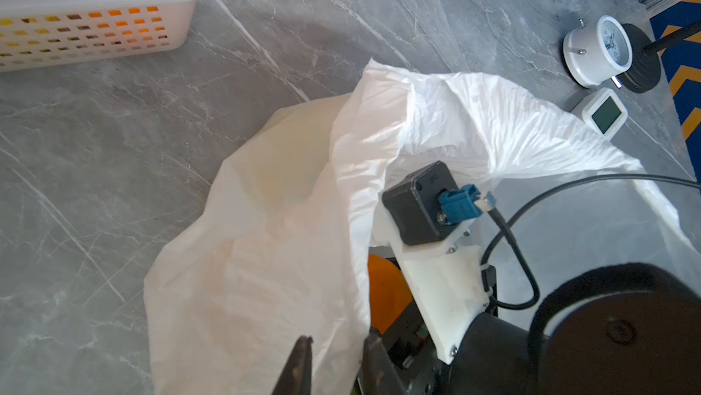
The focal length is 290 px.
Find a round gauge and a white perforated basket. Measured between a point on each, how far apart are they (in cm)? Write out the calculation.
Round gauge: pixel (614, 40), depth ≈ 42.3 cm
White perforated basket: pixel (13, 28), depth ≈ 16.8 cm
Offset across the image ≈ 59.7 cm
Depth offset = 42.3 - 16.8 = 25.5 cm
Distance = √(offset across the image² + depth offset²) = √(59.7² + 25.5²) = 64.9 cm
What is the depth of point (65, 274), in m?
0.210
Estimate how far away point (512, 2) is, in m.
0.435
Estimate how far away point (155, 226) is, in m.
0.233
